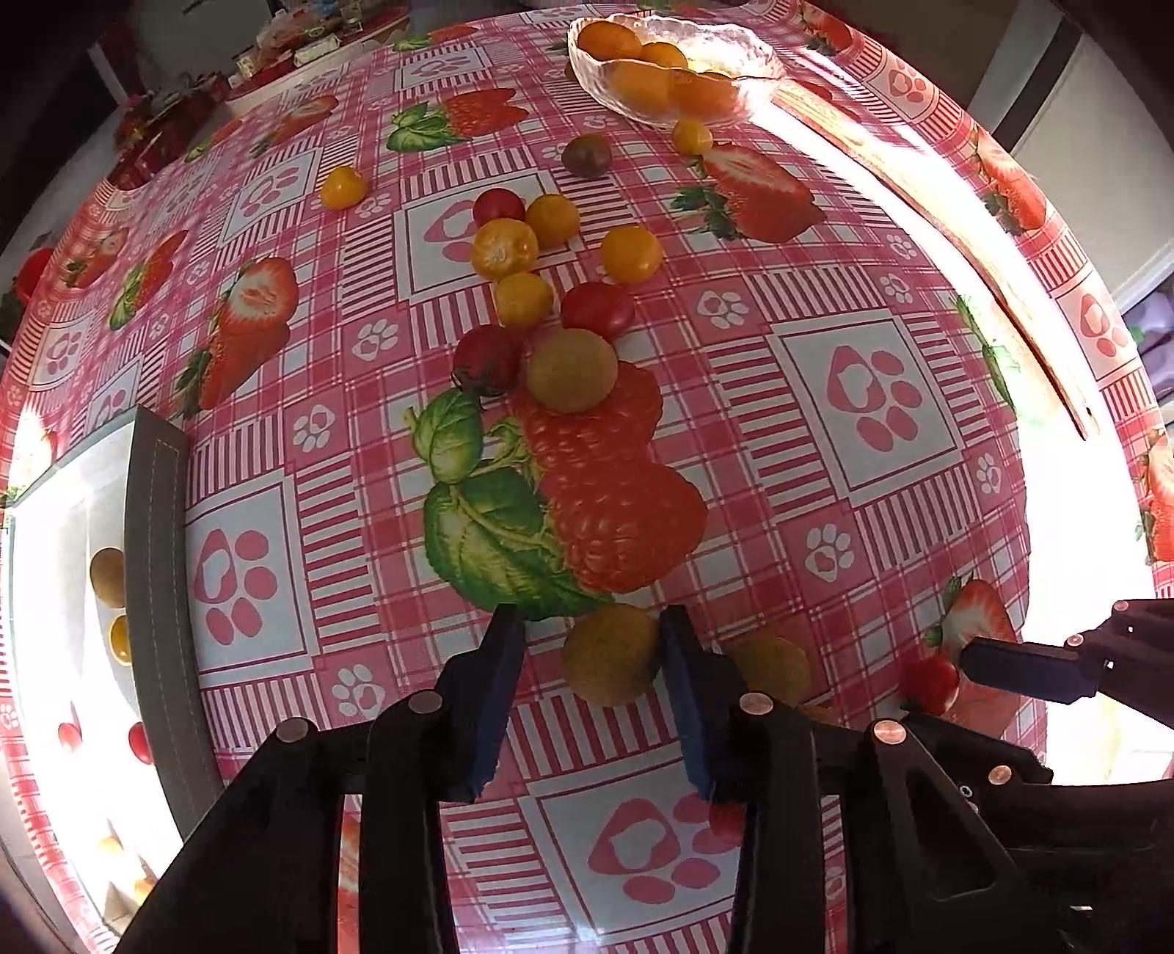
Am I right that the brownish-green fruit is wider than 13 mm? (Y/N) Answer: Y
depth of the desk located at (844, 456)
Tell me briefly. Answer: Maybe 140 mm.
